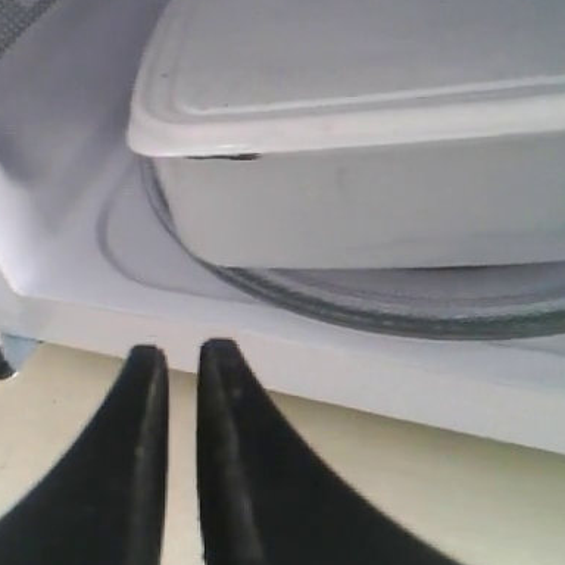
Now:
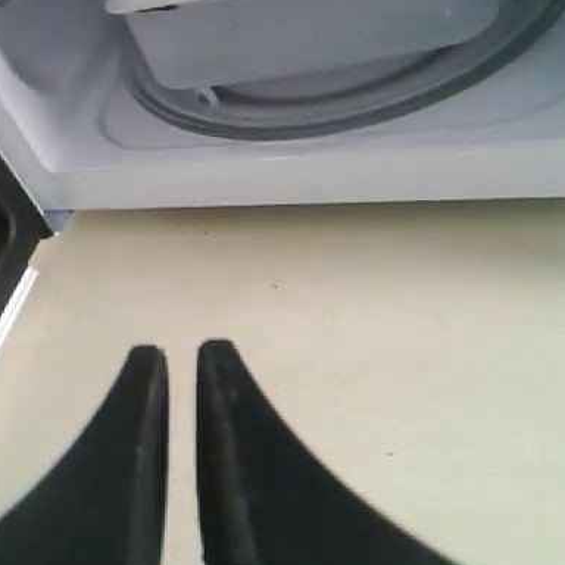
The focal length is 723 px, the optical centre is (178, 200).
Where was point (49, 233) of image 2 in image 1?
[4, 371]
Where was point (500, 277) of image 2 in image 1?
out of view
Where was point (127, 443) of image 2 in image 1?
on the gripper
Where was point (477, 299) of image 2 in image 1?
out of view
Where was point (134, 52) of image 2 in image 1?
hidden
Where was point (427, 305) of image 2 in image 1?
out of view
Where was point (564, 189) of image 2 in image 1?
out of view
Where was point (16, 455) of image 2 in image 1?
out of view
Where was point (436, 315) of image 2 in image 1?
out of view
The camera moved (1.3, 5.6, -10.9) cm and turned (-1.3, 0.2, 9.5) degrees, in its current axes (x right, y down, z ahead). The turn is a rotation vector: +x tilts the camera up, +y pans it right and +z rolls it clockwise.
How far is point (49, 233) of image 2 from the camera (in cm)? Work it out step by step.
Same point in image 1: (4, 371)
Lens distortion: small
Corrected for the turn = (4, 371) rotated by (1.3, -0.2, -9.5) degrees = (31, 380)
Shift in y = 380 - 233 = 147 px
Pixels from centre = 380 - 200 = 180 px
Depth = (focal length * move down - pixels from centre * move ahead) / shift = (723 * 5.6 - 180 * (-10.9)) / 147 = (4048.8 - (-1962)) / 147 = 6010.8 / 147 = 40.9 cm
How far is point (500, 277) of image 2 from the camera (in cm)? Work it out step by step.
Same point in image 1: out of view, so can't triangulate
Estimated depth ≈ 32.2 cm
